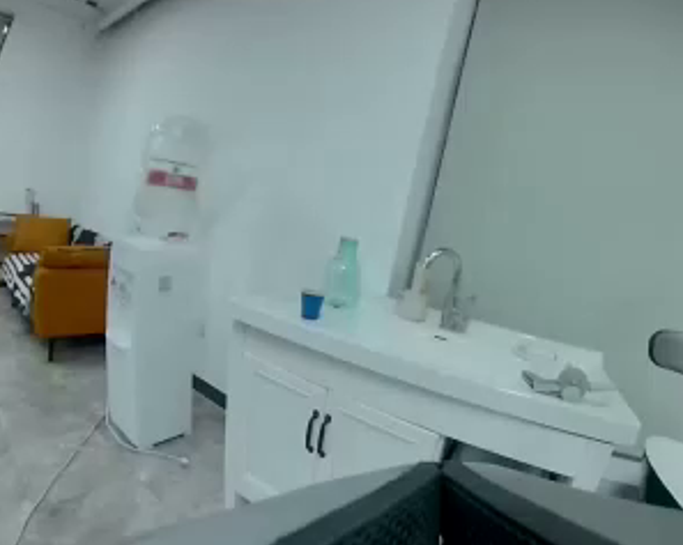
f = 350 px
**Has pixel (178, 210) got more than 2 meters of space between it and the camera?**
No.

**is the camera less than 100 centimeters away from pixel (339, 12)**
No.

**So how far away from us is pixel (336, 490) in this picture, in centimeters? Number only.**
9

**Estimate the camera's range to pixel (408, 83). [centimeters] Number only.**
125

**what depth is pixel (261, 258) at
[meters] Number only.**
1.66

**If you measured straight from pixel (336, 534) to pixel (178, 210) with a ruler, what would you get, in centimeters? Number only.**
151

